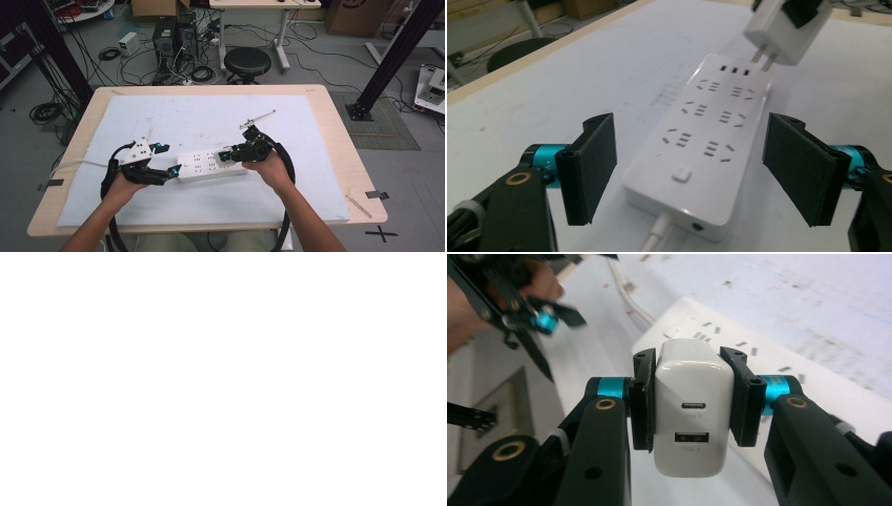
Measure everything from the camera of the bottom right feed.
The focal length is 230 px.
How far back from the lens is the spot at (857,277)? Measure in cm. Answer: The depth is 21.2 centimeters.
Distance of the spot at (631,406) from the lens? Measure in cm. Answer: Its depth is about 8.3 centimeters.
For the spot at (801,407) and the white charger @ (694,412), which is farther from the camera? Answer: I'd go with the white charger @ (694,412).
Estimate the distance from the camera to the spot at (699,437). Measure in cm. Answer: Its depth is about 9.7 centimeters.
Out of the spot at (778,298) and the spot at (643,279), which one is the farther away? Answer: The spot at (643,279) is further.
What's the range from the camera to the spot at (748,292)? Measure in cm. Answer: Depth: 25.6 centimeters.
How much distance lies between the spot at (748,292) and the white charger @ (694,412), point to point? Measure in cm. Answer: Around 21.2 centimeters.
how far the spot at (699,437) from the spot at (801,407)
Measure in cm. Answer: About 4.1 centimeters, straight-line.
